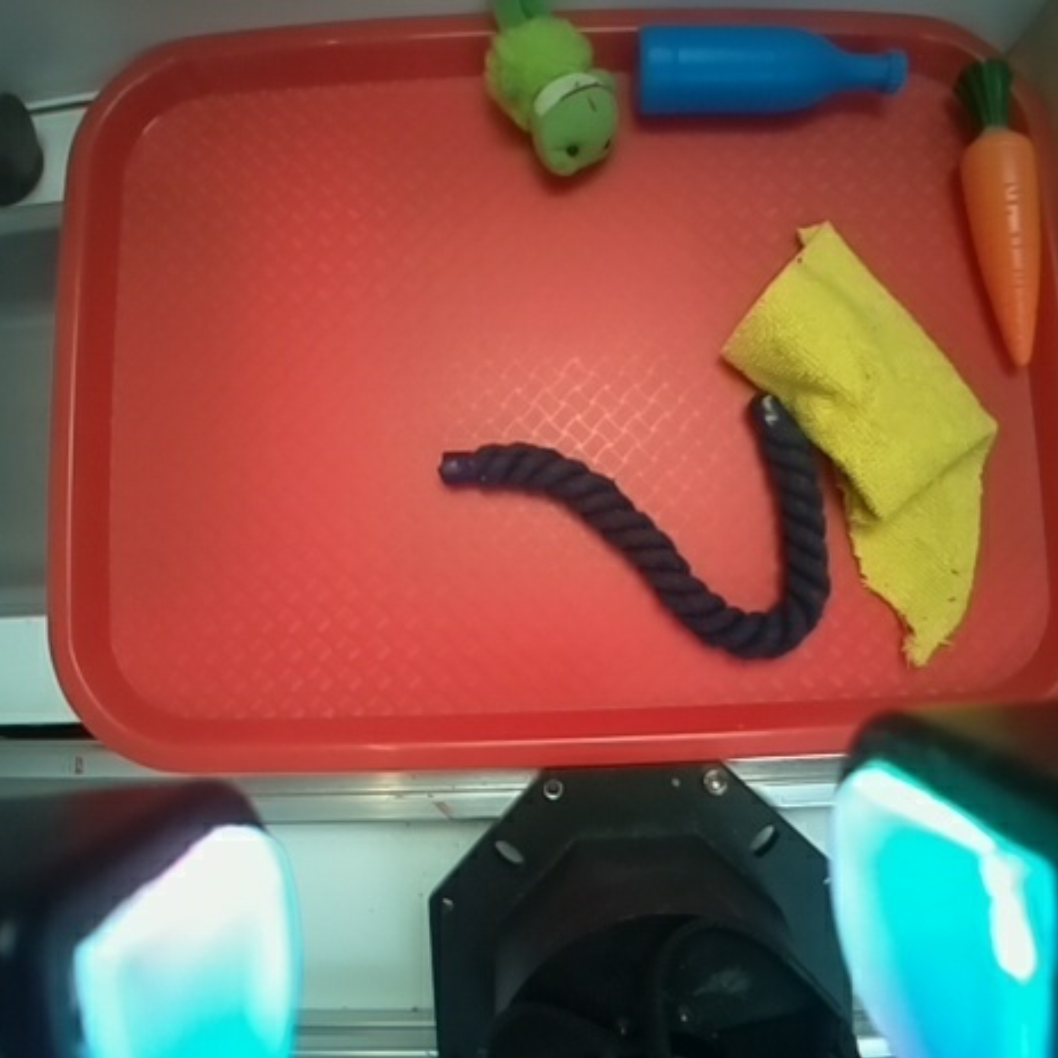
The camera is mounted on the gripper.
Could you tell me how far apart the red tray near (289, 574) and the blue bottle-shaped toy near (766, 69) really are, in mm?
Around 269 mm.

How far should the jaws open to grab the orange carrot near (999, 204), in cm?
2.6 cm

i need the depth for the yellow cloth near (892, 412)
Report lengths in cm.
Somewhere near 26.4 cm.

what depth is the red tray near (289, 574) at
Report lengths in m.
0.289 m, roughly.

